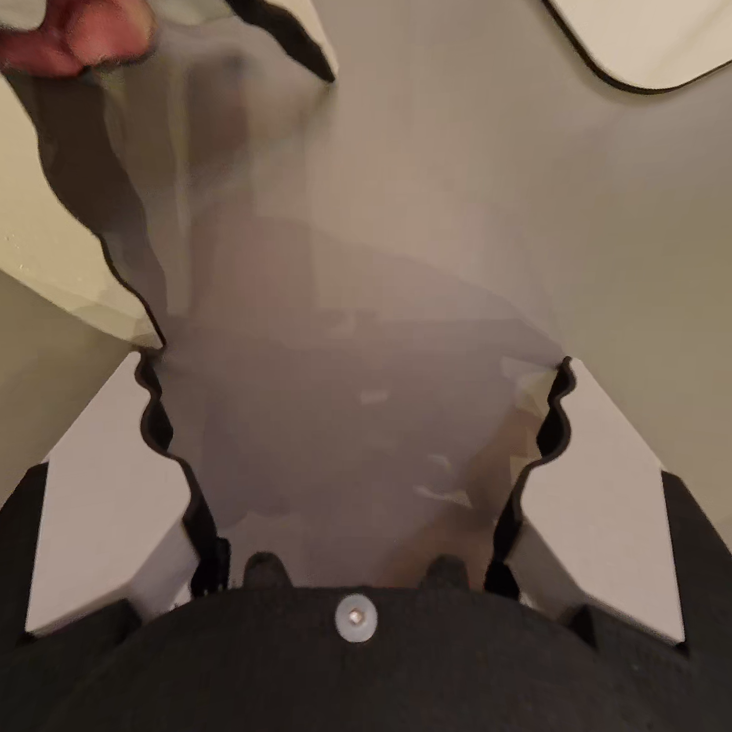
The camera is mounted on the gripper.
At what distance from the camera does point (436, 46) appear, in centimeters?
Point (436, 46) sits about 16.4 cm away.

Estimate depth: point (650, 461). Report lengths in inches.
3.2 in or so.

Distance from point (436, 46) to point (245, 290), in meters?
approx 0.139 m

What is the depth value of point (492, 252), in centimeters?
14.9 cm or so.

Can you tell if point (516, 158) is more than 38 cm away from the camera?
nope

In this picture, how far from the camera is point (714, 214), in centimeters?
15.5 cm, roughly.

